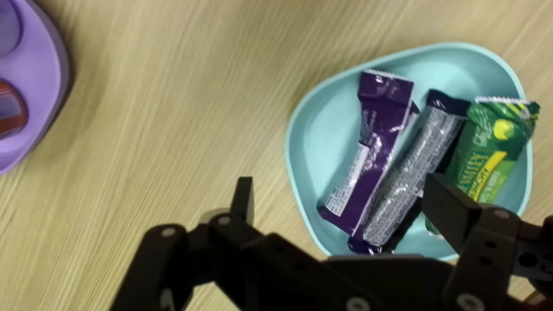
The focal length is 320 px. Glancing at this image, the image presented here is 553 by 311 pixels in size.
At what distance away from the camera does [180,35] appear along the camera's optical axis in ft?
0.851

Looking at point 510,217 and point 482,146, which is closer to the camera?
point 510,217

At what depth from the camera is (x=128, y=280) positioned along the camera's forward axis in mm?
83

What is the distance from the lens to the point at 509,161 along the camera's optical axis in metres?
0.232

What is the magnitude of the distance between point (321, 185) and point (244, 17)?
6.36 inches

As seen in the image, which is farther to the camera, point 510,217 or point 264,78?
point 264,78

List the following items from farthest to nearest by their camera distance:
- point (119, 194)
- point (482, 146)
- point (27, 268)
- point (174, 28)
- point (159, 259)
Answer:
point (27, 268), point (119, 194), point (174, 28), point (482, 146), point (159, 259)

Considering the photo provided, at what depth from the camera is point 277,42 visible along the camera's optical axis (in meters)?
0.256

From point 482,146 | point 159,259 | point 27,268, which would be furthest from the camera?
point 27,268

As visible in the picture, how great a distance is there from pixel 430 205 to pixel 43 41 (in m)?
0.316

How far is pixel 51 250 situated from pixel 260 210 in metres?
0.241

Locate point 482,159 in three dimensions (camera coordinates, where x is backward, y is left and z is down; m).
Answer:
(-0.232, -0.150, 0.006)

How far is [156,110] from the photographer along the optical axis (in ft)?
0.930

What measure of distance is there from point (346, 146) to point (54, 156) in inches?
10.99

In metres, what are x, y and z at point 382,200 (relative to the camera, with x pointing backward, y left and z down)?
(-0.274, -0.089, 0.042)

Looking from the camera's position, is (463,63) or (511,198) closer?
(463,63)

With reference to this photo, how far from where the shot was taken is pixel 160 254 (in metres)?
0.094

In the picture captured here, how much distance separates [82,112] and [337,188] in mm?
240

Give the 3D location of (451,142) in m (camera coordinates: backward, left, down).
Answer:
(-0.253, -0.138, -0.007)

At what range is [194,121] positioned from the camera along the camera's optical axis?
28.5cm

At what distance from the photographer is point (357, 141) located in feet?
0.919

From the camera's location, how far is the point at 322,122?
275mm

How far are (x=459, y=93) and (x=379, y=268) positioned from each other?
0.223 metres
